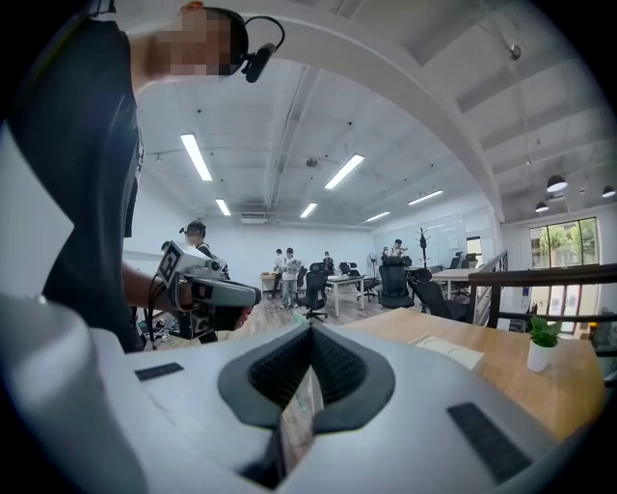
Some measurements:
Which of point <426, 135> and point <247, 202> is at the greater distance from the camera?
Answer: point <247, 202>
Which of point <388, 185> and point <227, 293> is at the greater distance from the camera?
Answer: point <388, 185>
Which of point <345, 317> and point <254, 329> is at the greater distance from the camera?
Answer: point <345, 317>
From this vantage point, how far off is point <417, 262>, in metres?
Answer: 4.97
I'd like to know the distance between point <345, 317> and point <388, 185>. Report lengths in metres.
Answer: 4.74
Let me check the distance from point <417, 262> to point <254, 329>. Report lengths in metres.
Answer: 5.93
